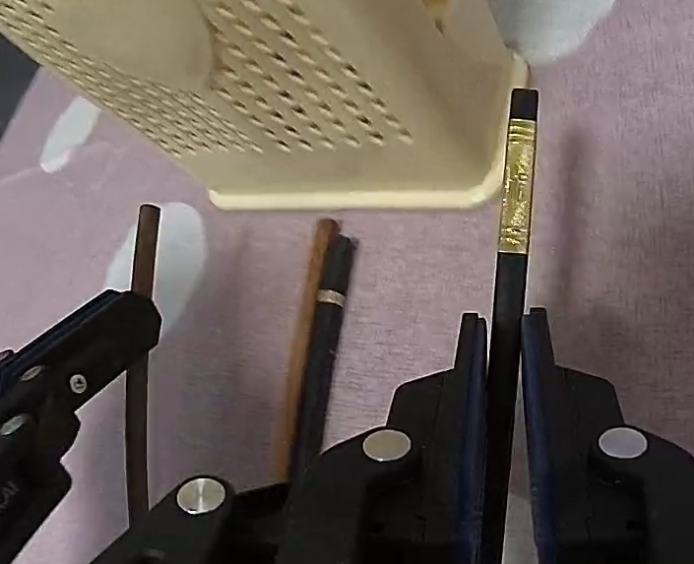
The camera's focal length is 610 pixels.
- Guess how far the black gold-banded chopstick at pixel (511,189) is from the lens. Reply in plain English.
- It's about 135 millimeters away.
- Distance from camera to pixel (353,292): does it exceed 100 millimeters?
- Yes
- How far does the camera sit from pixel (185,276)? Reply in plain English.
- Around 248 millimeters.
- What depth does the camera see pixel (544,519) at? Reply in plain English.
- It's about 71 millimeters away.
